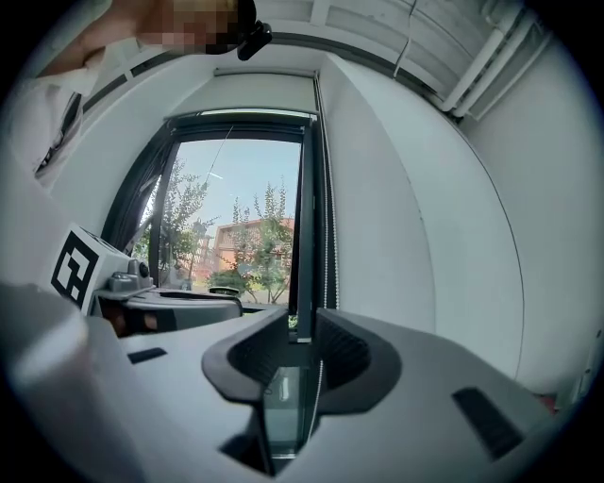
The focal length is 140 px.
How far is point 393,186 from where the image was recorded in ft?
0.505

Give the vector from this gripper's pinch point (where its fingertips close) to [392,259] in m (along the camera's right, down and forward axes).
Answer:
(0.113, -0.028, 0.046)

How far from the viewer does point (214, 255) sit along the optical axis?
0.518m

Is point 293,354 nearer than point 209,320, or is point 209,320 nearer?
point 209,320

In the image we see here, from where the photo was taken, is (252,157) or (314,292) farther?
(252,157)

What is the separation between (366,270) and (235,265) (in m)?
0.490

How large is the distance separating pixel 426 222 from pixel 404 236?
0.098ft

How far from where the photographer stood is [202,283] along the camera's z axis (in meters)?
0.499

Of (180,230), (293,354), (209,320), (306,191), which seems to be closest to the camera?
(209,320)

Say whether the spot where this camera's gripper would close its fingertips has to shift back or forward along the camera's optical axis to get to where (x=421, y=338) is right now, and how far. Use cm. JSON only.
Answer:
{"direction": "back", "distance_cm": 6.1}

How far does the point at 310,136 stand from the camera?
50.0 cm

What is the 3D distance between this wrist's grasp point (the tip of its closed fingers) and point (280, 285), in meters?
0.464

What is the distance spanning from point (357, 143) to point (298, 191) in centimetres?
34.7

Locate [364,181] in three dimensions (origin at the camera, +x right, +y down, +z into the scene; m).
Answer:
(0.105, -0.097, 0.222)

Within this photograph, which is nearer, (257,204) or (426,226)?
(426,226)

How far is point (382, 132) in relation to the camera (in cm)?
16.2

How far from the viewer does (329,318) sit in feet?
0.288

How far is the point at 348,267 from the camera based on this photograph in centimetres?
26.4

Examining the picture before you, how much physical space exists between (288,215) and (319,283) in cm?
33.2

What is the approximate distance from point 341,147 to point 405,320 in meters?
0.386

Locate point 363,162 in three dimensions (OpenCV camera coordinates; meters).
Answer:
(0.107, -0.134, 0.222)

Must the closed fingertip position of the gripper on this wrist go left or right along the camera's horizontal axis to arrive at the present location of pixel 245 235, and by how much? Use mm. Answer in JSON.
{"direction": "left", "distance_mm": 219}

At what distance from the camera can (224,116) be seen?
1.478ft

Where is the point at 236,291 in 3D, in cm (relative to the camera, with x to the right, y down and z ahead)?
(-26.3, 20.8, 51.7)

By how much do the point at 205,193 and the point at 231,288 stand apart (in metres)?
0.410

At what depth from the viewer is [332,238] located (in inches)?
13.24

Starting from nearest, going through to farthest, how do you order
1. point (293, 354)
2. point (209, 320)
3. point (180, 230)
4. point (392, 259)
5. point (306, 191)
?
point (209, 320), point (392, 259), point (293, 354), point (306, 191), point (180, 230)
